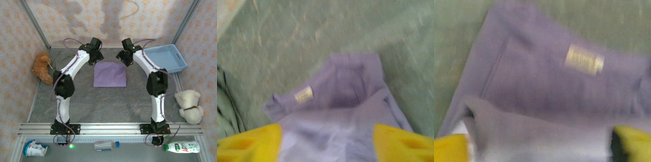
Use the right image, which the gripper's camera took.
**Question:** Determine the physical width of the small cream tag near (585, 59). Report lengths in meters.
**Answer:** Close to 0.026m.

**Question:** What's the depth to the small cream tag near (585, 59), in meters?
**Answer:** Its depth is about 0.258m.

